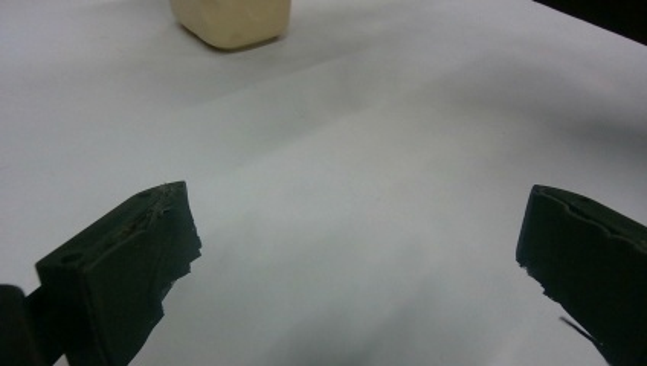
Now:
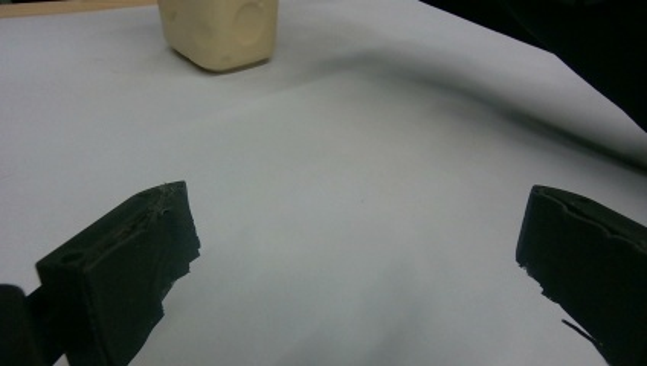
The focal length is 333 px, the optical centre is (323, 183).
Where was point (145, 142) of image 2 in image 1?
[149, 129]
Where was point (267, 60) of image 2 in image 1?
[281, 36]
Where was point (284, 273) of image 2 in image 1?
[291, 279]
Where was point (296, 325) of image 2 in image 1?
[302, 338]
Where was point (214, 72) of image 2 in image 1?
[223, 50]
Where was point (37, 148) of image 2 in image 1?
[38, 136]
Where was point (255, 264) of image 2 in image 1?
[260, 268]
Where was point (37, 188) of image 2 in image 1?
[37, 180]
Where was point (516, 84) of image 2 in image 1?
[554, 63]
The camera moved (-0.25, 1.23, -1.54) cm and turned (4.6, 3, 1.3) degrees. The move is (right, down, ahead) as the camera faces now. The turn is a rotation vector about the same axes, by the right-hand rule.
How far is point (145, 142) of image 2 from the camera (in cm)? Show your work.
In image 1: (149, 129)
Lens distortion: small
Corrected for the turn = (149, 129) rotated by (-4.6, -3, -1.3) degrees = (127, 159)
Shift in x = 127 − 145 = -18 px
Pixels from centre = 127 − 323 = -196 px
Depth = (focal length × move right − pixels from centre × move ahead) ÷ shift = (333 × (-0.25) − (-196) × (-1.54)) ÷ (-18) = (-83.25 − 301.84) ÷ (-18) = -385.09 ÷ (-18) = 21.4 cm
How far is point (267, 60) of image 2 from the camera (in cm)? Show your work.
In image 1: (281, 36)
Lens distortion: small
Corrected for the turn = (281, 36) rotated by (-4.6, -3, -1.3) degrees = (262, 67)
Shift in y = 67 − 60 = 7 px, too small to triangulate
Depth by eye ≈ 32.7 cm
